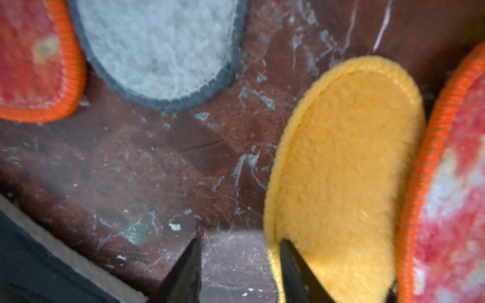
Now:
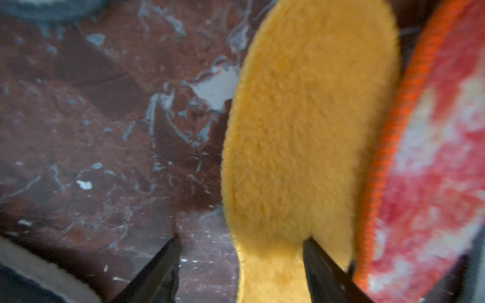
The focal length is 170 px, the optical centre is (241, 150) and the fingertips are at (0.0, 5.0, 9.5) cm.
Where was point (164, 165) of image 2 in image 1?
[243, 210]
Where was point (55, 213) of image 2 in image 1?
[147, 250]
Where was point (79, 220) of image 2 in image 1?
[166, 256]
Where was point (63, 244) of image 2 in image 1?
[149, 275]
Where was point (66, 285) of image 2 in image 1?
out of view
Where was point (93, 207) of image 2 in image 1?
[179, 245]
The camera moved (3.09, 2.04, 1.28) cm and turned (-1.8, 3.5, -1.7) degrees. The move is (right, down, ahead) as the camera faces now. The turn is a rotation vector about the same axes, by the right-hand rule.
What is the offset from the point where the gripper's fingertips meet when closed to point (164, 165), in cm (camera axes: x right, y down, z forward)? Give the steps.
Match in image 1: (243, 210)
Lens distortion: small
Corrected for the turn = (243, 210) rotated by (1.8, -3.5, 1.7) degrees = (231, 204)
Disparity in x = 231 - 164 = 67 px
Pixels from centre = 231 - 241 = -10 px
Depth = (focal length * move right - pixels from centre * move ahead) / disparity = (170 * 3.09 - (-10) * 1.28) / 67 = (525.3 - (-12.8)) / 67 = 538.1 / 67 = 8.0 cm
Right of the camera = (x - centre x) * depth / focal length = (164 - 241) * 8.0 / 170 = -3.6 cm
Down from the camera = (y - centre y) * depth / focal length = (165 - 150) * 8.0 / 170 = 0.7 cm
From the fingertips = (right, down, depth) - fingertips = (-3.6, 0.7, 8.0) - (0.0, 5.0, 9.5) = (-3.6, -4.3, -1.5) cm
Between the fingers? no
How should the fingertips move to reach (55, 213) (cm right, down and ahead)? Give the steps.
Match in image 1: (147, 250)
Lens distortion: small
Corrected for the turn = (147, 250) rotated by (1.8, -3.5, 1.7) degrees = (132, 243)
Disparity in x = 132 - 55 = 77 px
Pixels from centre = 132 - 241 = -109 px
Depth = (focal length * move right - pixels from centre * move ahead) / disparity = (170 * 3.09 - (-109) * 1.28) / 77 = (525.3 - (-139.52)) / 77 = 664.82 / 77 = 8.6 cm
Right of the camera ≈ -9.5 cm
Down from the camera ≈ 3.0 cm
From the fingertips = (right, down, depth) - fingertips = (-9.5, 3.0, 8.6) - (0.0, 5.0, 9.5) = (-9.5, -2.0, -0.9) cm
Between the fingers? no
